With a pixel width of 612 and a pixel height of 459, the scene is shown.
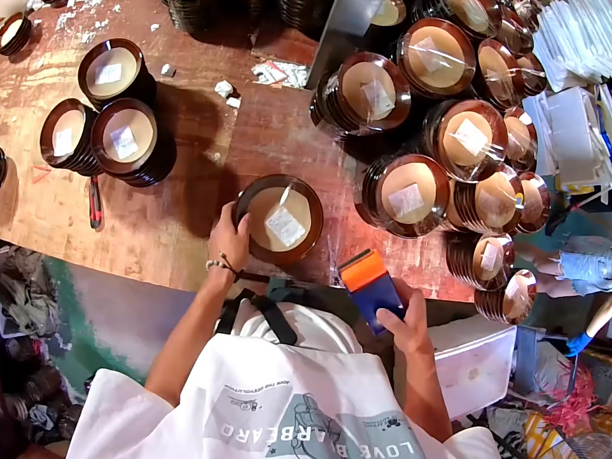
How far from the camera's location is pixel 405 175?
59.7cm

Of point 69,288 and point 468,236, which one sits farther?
point 69,288

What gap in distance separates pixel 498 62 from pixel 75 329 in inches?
84.87

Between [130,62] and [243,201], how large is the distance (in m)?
0.45

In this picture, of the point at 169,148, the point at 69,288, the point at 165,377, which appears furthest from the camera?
the point at 69,288

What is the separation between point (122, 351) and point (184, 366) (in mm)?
1396

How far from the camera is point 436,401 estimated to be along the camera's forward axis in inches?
17.16

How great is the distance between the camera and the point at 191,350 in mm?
450

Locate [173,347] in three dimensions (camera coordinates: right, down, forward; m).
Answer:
(-0.207, 0.186, 0.437)

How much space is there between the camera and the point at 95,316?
4.601 feet

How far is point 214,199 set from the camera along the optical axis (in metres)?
0.78

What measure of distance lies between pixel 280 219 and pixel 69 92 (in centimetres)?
80.3

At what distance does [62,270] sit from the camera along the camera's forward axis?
1.37 m

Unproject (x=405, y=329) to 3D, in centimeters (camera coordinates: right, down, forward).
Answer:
(14.3, 14.4, 41.9)

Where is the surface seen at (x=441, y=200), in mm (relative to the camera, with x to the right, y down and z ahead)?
(273, -58, 590)

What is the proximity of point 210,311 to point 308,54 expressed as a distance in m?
0.73

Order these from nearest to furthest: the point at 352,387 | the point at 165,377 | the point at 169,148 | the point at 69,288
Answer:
1. the point at 352,387
2. the point at 165,377
3. the point at 169,148
4. the point at 69,288

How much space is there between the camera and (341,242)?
2.708 ft

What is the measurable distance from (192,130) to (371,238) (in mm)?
572

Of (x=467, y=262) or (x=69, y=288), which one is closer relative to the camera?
(x=467, y=262)

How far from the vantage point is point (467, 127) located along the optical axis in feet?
1.81

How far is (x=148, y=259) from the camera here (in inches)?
30.73

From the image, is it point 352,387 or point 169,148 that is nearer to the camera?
point 352,387
